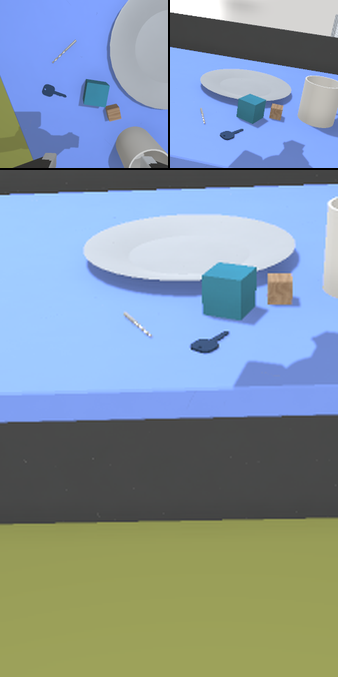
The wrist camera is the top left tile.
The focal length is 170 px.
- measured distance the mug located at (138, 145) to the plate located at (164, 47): 20.1cm.
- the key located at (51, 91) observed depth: 35.6cm.
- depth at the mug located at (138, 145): 31.3cm.
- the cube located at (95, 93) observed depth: 32.1cm.
